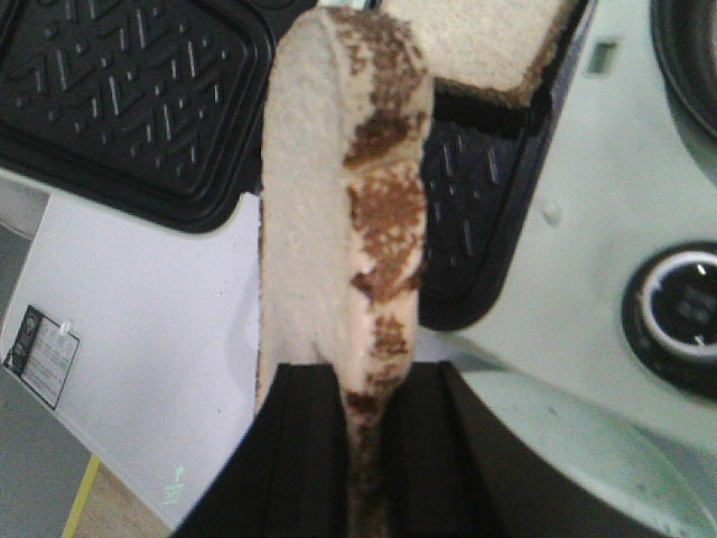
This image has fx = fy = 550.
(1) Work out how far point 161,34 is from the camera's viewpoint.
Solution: 0.279 m
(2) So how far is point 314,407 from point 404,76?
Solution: 0.057 m
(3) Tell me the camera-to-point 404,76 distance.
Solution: 0.090 m
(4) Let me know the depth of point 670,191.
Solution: 0.209 m
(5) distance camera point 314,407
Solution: 0.094 m
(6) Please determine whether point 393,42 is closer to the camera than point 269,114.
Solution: yes
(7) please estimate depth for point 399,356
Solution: 0.095 m
